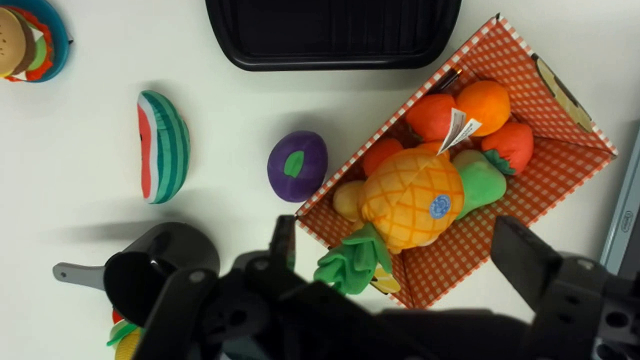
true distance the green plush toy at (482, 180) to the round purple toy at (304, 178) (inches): 7
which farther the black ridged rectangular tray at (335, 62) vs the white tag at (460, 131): black ridged rectangular tray
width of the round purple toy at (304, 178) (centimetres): 7
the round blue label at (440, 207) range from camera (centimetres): 32
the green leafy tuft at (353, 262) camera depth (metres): 0.32
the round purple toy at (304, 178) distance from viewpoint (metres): 0.39
